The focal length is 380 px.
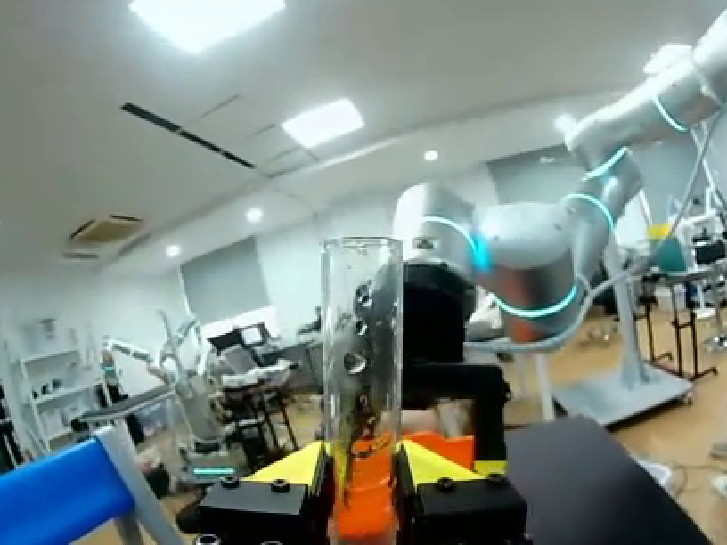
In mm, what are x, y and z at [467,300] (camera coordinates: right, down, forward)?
(77, 20, 271)

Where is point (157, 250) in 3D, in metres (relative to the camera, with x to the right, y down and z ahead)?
(-2.834, -0.354, 4.685)

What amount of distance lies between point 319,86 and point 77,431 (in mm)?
3630

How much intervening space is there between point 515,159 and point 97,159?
5.16 metres

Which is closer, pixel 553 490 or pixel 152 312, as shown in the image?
pixel 553 490

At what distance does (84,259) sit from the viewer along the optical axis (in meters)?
3.81

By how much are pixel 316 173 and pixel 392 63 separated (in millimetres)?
1824

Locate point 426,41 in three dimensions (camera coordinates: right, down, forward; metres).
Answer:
(0.438, -1.616, 2.259)

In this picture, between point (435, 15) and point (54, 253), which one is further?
point (54, 253)

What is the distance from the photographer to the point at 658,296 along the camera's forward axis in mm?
3746

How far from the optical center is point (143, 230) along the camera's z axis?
4.04 m

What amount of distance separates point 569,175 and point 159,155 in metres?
5.25

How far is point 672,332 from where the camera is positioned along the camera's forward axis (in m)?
2.73

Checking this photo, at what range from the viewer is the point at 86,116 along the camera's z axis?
5.797 ft

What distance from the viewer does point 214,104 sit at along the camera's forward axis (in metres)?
2.31

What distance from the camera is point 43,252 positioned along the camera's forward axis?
3.20m

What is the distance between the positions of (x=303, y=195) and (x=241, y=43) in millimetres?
2893

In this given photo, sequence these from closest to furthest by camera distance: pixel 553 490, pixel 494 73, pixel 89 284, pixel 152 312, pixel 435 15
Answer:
pixel 553 490
pixel 435 15
pixel 494 73
pixel 89 284
pixel 152 312

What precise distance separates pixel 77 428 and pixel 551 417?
3749mm

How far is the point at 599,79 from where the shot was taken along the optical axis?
3036 mm

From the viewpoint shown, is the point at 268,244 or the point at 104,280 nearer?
the point at 104,280

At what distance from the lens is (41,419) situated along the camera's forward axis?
2826 millimetres

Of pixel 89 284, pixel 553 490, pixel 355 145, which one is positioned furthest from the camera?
pixel 89 284
